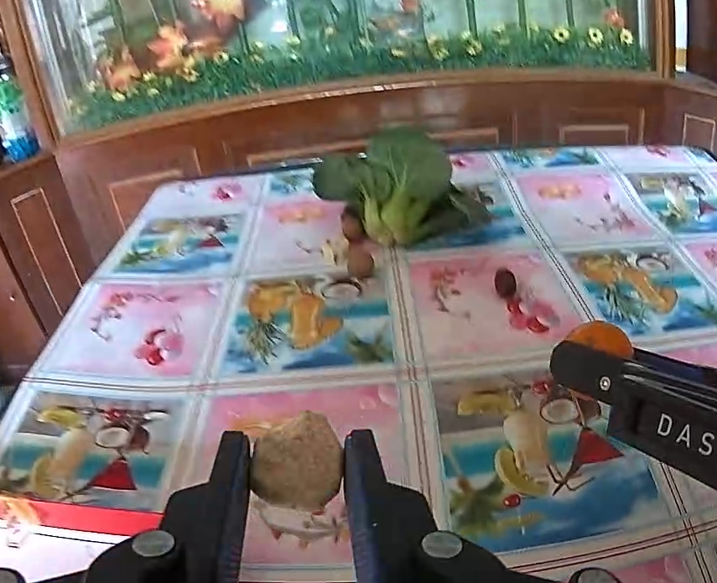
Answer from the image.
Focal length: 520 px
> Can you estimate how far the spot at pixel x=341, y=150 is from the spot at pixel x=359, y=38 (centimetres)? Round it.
The distance is about 30 centimetres.
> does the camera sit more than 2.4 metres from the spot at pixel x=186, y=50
no
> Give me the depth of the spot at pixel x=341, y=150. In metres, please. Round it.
About 1.25 metres from the camera.
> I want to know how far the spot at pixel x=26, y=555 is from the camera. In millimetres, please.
Estimated at 205 millimetres.
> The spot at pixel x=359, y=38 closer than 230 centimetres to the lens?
yes
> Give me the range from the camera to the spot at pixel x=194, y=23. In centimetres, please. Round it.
I'd say 110 centimetres.
